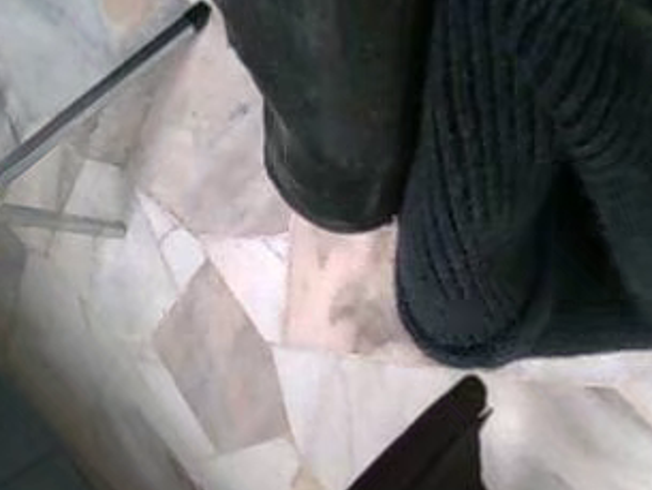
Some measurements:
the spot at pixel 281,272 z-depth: 107 centimeters
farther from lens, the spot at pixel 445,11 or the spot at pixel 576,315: the spot at pixel 576,315
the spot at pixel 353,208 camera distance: 8 centimeters
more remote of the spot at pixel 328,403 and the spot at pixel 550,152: the spot at pixel 328,403
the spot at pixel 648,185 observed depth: 6 centimeters
